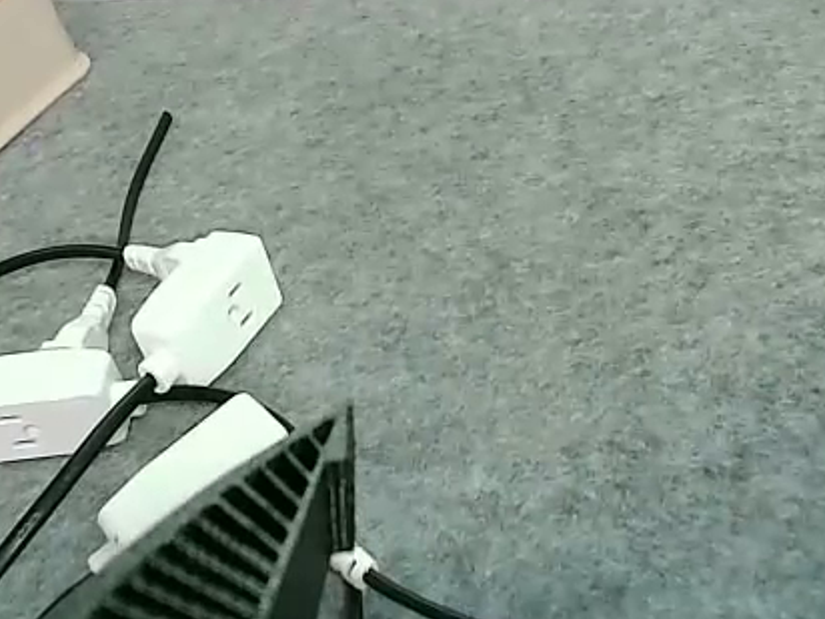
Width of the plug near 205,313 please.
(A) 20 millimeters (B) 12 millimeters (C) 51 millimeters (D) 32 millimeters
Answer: D
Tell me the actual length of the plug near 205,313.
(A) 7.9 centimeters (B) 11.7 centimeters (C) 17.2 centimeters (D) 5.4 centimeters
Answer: D
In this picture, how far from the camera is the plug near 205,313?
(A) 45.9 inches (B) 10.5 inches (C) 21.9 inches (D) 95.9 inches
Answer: B
